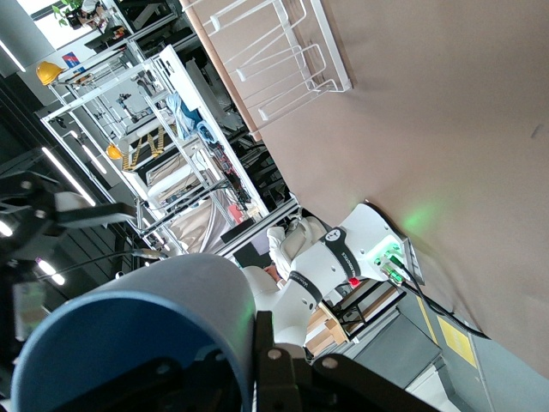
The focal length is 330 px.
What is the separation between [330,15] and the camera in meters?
0.520

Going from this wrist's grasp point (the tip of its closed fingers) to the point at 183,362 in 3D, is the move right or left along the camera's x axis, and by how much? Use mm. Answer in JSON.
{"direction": "left", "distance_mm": 42}

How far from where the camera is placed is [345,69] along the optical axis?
1.890 feet

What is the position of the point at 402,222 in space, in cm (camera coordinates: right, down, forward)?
(28.2, 3.4, 74.0)

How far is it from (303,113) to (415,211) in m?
0.380

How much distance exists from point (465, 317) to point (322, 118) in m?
0.561

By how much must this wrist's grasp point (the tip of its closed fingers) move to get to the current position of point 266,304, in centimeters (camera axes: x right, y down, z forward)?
(-1.4, 17.0, 62.3)

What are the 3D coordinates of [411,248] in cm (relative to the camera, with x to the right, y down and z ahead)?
(31.7, 9.7, 77.9)

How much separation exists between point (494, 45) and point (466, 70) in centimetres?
4.4

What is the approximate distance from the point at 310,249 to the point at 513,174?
512mm

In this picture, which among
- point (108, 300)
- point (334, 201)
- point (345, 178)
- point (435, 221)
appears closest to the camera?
point (108, 300)

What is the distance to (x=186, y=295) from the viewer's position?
0.383ft

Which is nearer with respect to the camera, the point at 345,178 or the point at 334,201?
the point at 345,178

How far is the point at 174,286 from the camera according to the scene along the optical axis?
4.74 inches

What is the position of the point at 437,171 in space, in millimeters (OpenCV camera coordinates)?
(256, -57, 524)

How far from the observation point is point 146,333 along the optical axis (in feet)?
0.588

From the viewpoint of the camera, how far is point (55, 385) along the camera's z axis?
0.416 feet

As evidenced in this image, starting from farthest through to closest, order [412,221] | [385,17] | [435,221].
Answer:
[412,221]
[435,221]
[385,17]

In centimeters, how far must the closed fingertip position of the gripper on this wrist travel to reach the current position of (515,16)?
35.0

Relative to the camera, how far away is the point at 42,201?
13.39 inches

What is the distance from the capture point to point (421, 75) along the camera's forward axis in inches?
17.10

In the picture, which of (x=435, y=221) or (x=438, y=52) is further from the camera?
(x=435, y=221)

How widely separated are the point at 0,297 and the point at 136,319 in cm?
21.1

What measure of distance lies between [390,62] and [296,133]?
533 millimetres

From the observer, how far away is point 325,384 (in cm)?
10.4

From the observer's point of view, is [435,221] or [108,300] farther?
[435,221]

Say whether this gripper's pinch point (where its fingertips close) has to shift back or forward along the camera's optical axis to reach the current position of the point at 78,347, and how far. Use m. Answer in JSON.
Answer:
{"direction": "back", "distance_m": 0.024}
